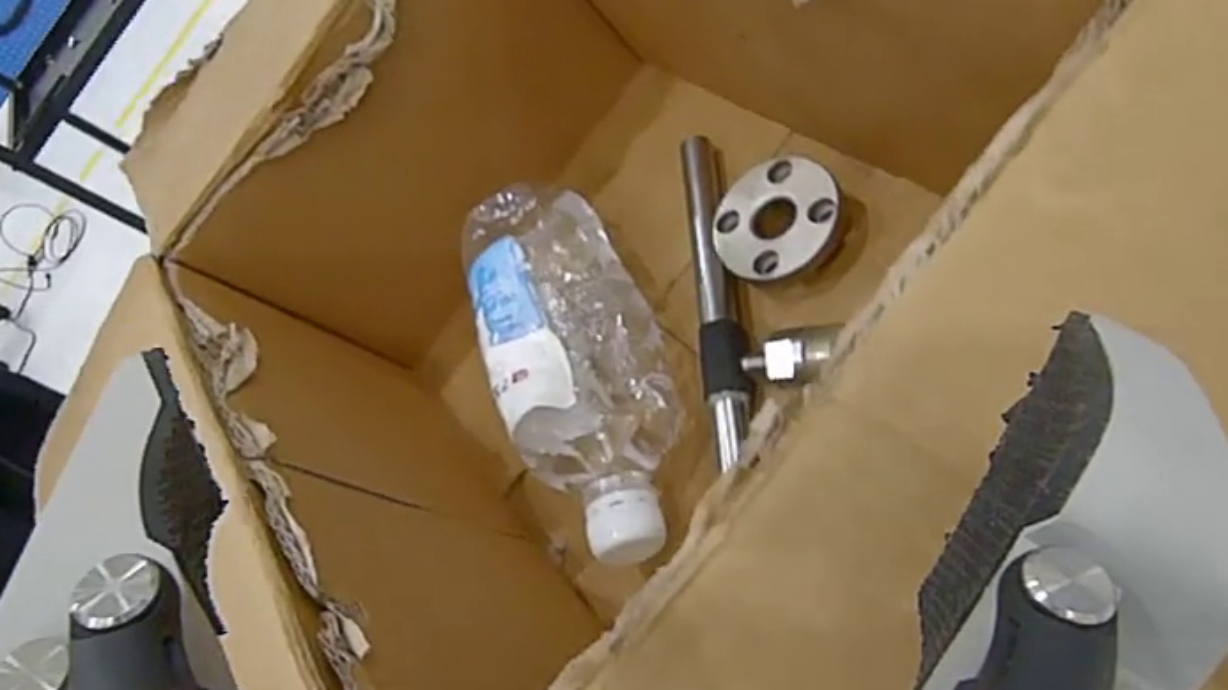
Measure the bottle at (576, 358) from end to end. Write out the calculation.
Physical size: about 17.7 cm
Opposite edges: (526, 186), (635, 562)
Size in the image = sqrt((635 - 526)^2 + (562 - 186)^2) = 391 px
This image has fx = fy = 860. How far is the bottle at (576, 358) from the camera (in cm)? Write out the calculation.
Depth = focal length * physical size / size in the image = 860 * 17.7 / 391 = 38.9 cm
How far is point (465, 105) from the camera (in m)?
0.427
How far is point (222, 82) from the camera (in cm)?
43.9
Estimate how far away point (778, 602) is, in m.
0.165
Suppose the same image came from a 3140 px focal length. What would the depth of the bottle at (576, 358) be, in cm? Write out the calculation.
Depth = focal length * physical size / size in the image = 3140 * 17.7 / 391 = 142.1 cm
